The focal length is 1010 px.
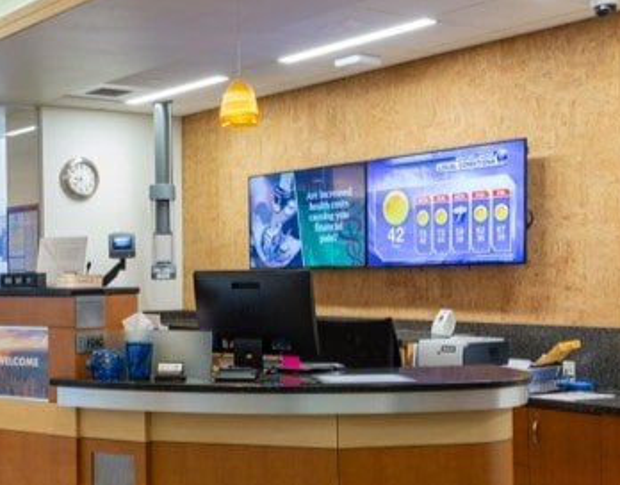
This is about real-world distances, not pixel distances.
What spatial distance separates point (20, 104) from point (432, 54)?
12.2ft

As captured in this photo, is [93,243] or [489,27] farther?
[93,243]

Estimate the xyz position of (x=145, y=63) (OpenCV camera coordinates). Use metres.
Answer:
(-1.16, -1.25, 7.17)

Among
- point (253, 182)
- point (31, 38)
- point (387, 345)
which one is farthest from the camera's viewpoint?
point (253, 182)

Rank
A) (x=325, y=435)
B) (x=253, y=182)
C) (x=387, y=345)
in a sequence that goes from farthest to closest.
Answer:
(x=253, y=182), (x=387, y=345), (x=325, y=435)

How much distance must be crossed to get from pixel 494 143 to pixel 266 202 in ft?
8.30

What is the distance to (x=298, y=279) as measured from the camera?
4396 mm

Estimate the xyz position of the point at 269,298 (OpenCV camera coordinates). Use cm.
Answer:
(-18, 25, 445)

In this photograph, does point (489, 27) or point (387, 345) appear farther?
point (489, 27)

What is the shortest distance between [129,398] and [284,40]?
3.37 m

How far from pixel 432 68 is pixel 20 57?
112 inches

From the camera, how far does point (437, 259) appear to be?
7.06 metres

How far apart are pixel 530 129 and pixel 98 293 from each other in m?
3.36

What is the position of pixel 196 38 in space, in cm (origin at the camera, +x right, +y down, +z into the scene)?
(-72, -128, 647)

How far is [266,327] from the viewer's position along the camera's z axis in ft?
14.7

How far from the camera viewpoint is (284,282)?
4.43m

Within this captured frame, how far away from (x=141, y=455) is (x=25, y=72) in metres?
4.14

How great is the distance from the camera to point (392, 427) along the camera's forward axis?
3.88m

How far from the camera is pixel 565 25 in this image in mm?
6376

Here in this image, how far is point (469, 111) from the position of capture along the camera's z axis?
6965 mm

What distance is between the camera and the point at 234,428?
155 inches

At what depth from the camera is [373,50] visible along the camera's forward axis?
7.06 m

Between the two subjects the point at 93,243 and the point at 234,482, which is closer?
the point at 234,482
